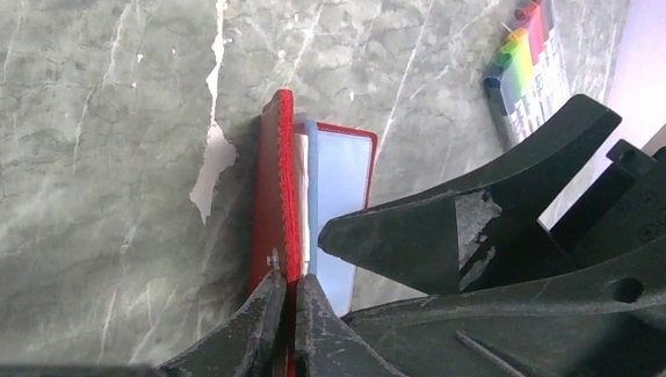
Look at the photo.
The surface at (81, 330) is at a depth of 16.6 centimeters.
In camera coordinates, the surface at (569, 353) has a depth of 15.1 centimeters.
Measured point to point, the surface at (239, 196) and the surface at (569, 353) are 13.5 centimeters apart.
Measured from the camera, the surface at (107, 30) is 15.9 centimeters away.
The camera is separated from the surface at (20, 2) by 14.0 centimeters.
The camera is separated from the surface at (239, 196) by 21.2 centimeters.
Relative to the camera, the surface at (661, 168) sits at a depth of 17.5 centimeters.
From the viewpoint of this photo, the surface at (262, 301) is 11.5 centimeters away.
